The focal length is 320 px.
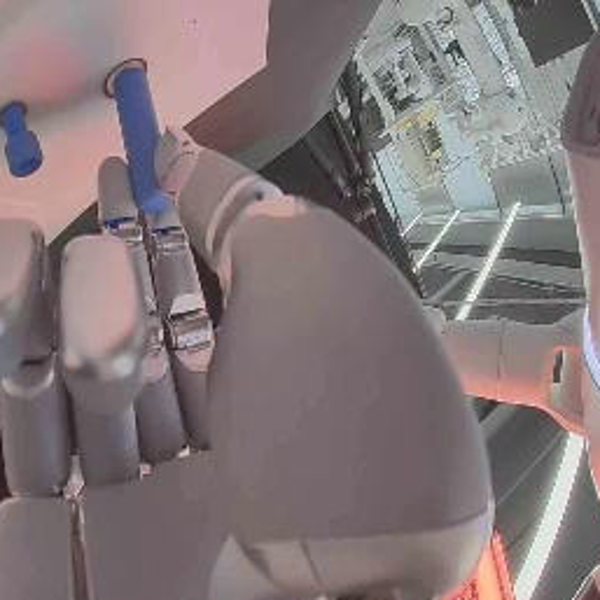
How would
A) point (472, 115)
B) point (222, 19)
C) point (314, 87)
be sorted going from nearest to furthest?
point (222, 19)
point (314, 87)
point (472, 115)

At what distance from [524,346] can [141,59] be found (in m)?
0.480

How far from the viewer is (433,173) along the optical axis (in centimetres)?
305.3

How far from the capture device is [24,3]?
0.048 metres

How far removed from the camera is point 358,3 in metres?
0.222

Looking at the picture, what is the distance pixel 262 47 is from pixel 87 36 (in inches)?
5.50

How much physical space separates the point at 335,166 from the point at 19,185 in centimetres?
66.4

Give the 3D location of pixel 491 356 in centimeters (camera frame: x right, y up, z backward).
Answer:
(26.9, -6.6, -40.4)

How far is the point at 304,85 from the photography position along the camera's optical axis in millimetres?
336

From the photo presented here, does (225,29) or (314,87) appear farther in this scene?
(314,87)

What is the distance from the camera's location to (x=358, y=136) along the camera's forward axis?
63.2cm

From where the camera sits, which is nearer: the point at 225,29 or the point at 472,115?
the point at 225,29

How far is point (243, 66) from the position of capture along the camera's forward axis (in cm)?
19.6

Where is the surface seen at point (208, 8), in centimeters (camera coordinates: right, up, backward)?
(-3.9, 10.8, -11.6)

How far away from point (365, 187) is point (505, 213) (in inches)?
151.87

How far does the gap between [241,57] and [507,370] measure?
43.5 cm

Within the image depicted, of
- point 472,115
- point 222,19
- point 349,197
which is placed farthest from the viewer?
point 472,115

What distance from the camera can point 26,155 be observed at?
0.247ft

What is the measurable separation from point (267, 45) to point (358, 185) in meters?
0.533

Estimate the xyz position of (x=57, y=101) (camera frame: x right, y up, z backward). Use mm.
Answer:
(-97, 64, -92)

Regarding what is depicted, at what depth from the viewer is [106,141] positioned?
14.8cm

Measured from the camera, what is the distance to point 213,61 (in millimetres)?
161

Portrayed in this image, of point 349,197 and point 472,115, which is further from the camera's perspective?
point 472,115
